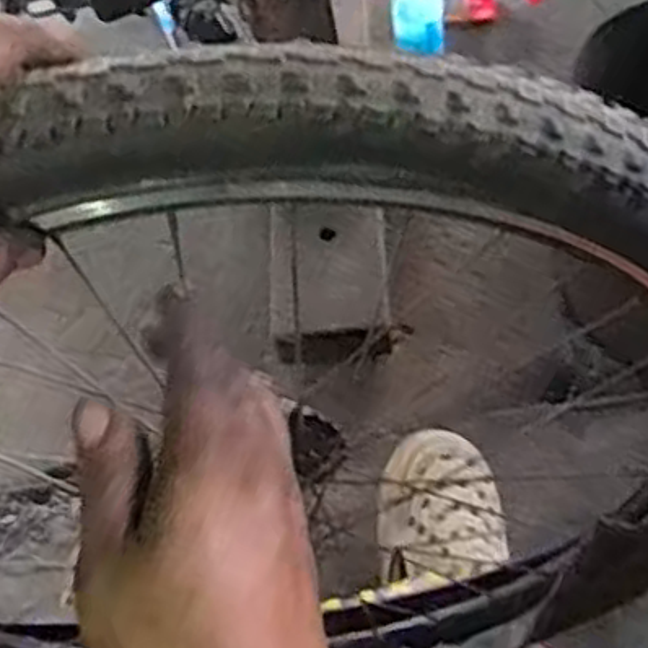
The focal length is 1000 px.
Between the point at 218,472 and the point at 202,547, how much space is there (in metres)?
0.03

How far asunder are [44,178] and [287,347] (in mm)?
737

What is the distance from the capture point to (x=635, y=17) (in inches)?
39.64

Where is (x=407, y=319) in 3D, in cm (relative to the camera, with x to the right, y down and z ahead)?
(9.4, -0.5, 111.8)

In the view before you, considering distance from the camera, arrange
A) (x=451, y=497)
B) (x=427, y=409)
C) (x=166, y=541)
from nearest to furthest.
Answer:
(x=166, y=541), (x=451, y=497), (x=427, y=409)

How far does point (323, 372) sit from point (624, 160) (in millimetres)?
729

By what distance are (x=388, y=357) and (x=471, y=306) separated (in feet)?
0.36

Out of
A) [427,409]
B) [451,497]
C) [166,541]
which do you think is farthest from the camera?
[427,409]

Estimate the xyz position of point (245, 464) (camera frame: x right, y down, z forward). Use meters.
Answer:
(-0.026, 0.047, 0.350)

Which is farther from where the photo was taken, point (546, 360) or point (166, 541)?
point (546, 360)

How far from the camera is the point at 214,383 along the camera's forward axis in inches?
14.56

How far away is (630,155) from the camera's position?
38.9cm

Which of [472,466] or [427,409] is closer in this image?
[472,466]

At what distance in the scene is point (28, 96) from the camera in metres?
0.35

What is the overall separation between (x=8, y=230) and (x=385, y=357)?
0.73 m

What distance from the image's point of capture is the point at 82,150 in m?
0.36

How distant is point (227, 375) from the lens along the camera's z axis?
0.38 m

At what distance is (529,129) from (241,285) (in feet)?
2.58

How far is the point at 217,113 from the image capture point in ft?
1.15

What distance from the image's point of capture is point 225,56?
0.35m

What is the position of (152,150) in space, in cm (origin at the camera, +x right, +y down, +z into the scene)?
(-6.2, -6.3, 36.3)

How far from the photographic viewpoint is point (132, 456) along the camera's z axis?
356 millimetres

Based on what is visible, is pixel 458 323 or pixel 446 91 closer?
pixel 446 91
